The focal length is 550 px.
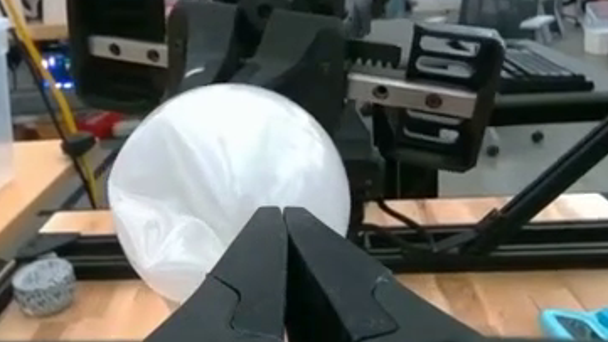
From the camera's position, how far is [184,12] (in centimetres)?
24.7

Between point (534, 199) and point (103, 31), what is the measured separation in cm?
44.5

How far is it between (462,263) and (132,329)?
0.324 meters

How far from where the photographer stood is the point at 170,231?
134 millimetres

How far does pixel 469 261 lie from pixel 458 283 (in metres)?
0.030

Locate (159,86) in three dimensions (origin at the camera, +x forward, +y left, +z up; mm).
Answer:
(287, 79, 46)

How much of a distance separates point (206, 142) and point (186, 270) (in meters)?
0.032

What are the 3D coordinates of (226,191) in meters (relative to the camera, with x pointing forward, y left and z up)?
(0.133, 0.019, -0.005)

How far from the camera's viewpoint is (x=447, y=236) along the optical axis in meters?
0.603

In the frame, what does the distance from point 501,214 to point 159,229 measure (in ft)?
1.619

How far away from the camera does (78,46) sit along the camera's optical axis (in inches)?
10.88

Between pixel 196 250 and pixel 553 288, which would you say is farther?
pixel 553 288

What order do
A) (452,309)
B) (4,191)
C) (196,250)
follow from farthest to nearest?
(4,191)
(452,309)
(196,250)

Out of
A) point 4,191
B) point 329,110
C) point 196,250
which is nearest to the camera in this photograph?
point 196,250

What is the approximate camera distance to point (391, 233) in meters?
0.598

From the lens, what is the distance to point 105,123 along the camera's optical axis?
1.941 meters

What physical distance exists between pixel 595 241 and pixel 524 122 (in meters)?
0.373

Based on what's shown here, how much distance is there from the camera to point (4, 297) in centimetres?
51.4

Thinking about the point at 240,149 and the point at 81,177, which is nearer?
the point at 240,149

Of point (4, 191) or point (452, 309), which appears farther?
point (4, 191)

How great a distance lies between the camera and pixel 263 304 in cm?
6.6

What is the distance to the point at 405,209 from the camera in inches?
27.02

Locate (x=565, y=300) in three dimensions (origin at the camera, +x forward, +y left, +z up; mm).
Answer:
(524, -231, -115)
